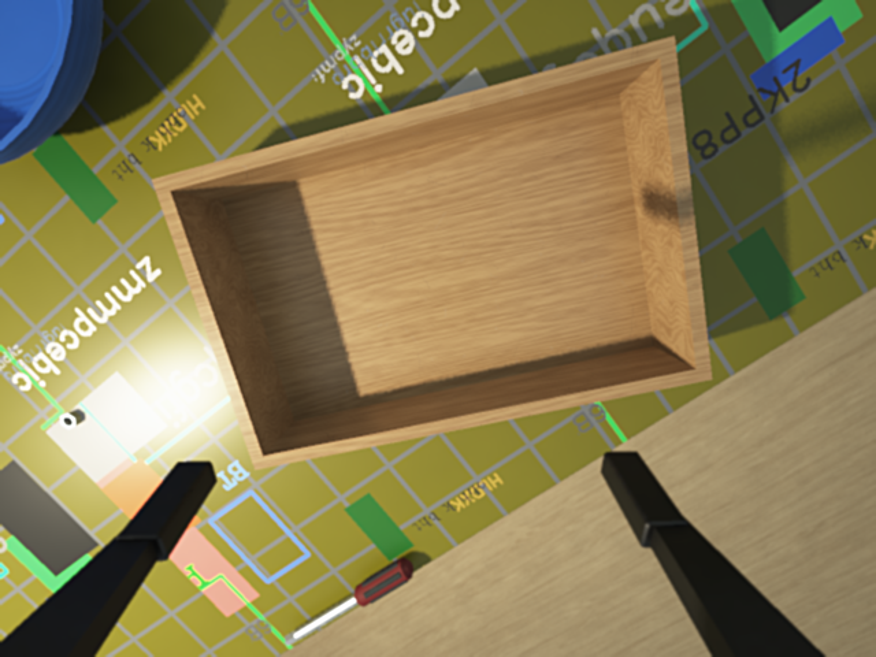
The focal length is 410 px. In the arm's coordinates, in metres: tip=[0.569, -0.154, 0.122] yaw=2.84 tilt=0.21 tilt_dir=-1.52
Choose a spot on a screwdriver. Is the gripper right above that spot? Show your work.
Screwdriver: at (363, 596)
Where the gripper would land: (435, 346)
Offset right in the image ≈ -0.050 m
Offset up in the image ≈ -0.170 m
Image right, in the arm's axes = (cos(yaw), sin(yaw)) = (cos(2.84), sin(2.84)) = (-0.955, 0.297)
Image up, in the arm's axes = (-sin(yaw), cos(yaw)) = (-0.297, -0.955)
Move = offset right * image right + offset up * image up = -0.050 * (-0.955, 0.297) + (-0.170) * (-0.297, -0.955) = (0.098, 0.147) m
Target = tip + move = (0.569, -0.154) + (0.098, 0.147) = (0.667, -0.007) m
Length of the move = sqrt(0.098^2 + 0.147^2) = 0.177 m
Lined up (within 0.02 m)? 0.177 >= 0.02, so no
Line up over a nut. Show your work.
Nut: at (69, 422)
Where the gripper would land: (435, 346)
Offset right in the image ≈ -0.243 m
Offset up in the image ≈ -0.054 m
Image right, in the arm's axes = (cos(yaw), sin(yaw)) = (cos(2.84), sin(2.84)) = (-0.955, 0.297)
Image up, in the arm's axes = (-sin(yaw), cos(yaw)) = (-0.297, -0.955)
Move = offset right * image right + offset up * image up = -0.243 * (-0.955, 0.297) + (-0.054) * (-0.297, -0.955) = (0.248, -0.021) m
Target = tip + move = (0.569, -0.154) + (0.248, -0.021) = (0.817, -0.175) m
Length of the move = sqrt(0.248^2 + (-0.021)^2) = 0.249 m
Lined up before the move (within 0.02 m)? 0.249 >= 0.02, so no
